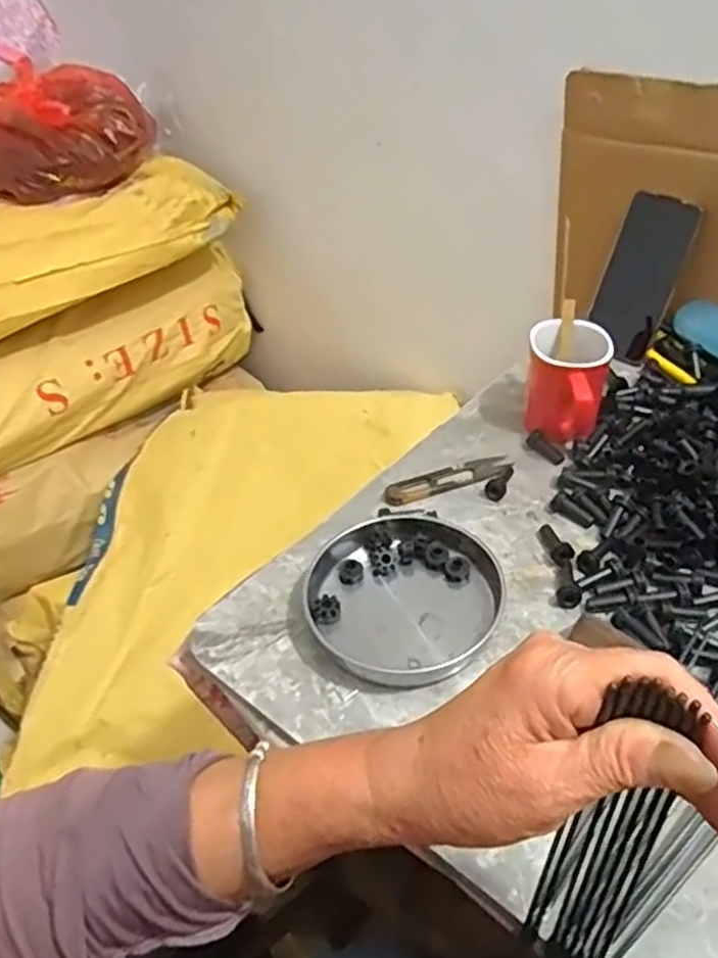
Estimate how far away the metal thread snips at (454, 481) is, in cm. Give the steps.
Edge pixels: (382, 498), (510, 461)
True size ≈ 11.6 cm
Size in pixels = √((510 − 382)² + (498 − 461)²) = 133 px
Focal length ≈ 730 px
Distance = focal length × true size ÷ size in pixels = 730 × 11.6 ÷ 133 = 63.7 cm
